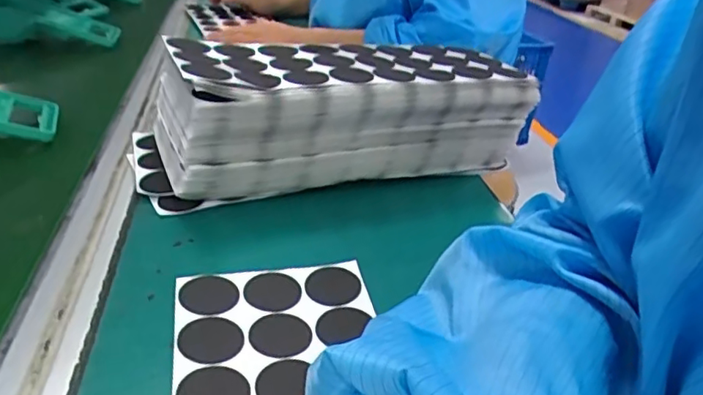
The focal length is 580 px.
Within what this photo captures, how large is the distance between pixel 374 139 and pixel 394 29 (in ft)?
1.108

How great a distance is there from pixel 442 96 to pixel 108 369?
12.63 inches

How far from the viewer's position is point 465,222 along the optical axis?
471 mm

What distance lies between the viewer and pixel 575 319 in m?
0.260

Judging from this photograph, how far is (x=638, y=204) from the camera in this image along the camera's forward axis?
0.257 m

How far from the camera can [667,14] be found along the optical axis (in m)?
0.293

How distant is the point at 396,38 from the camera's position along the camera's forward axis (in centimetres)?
76.2

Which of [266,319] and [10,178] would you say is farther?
[10,178]

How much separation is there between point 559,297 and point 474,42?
0.515m

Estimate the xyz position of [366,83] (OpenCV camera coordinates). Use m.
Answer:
(0.011, -0.087, 0.442)

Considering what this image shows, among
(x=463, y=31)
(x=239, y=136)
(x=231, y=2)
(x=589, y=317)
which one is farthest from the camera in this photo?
(x=231, y=2)

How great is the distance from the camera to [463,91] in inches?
19.19

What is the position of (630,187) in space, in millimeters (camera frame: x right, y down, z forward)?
(126, -4, 263)

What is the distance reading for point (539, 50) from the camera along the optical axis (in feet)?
7.303

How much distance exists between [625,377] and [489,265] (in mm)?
85

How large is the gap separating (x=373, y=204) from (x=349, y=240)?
57 mm

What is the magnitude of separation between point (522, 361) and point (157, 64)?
0.655 m

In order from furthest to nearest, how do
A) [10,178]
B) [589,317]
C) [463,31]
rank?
[463,31]
[10,178]
[589,317]

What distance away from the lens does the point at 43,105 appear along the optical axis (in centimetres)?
56.4

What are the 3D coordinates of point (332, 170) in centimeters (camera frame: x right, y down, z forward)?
(-1.5, -2.2, 47.2)

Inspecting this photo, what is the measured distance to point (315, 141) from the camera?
1.461 ft

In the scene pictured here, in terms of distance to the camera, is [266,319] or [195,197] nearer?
[266,319]
